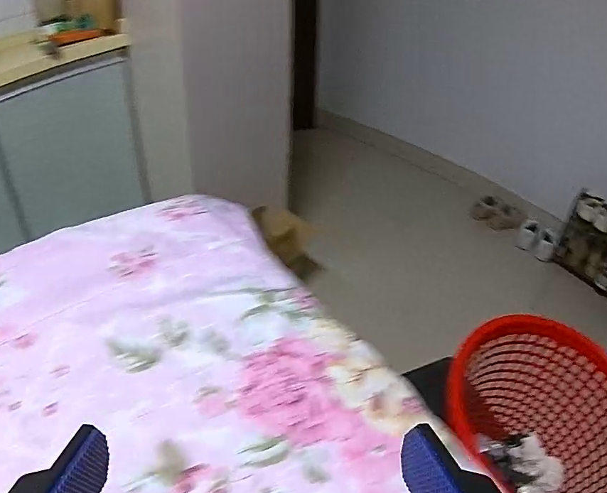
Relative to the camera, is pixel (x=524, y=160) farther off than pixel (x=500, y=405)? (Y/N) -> Y
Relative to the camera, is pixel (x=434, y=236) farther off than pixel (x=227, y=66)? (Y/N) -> Y
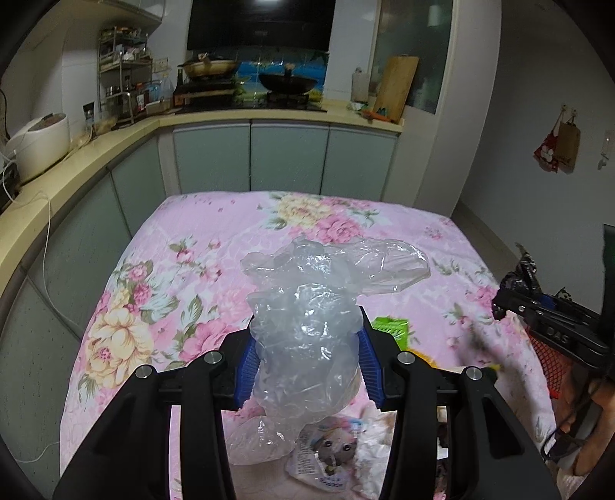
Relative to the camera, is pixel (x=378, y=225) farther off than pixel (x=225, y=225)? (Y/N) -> Y
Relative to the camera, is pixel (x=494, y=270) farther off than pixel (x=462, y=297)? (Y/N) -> Y
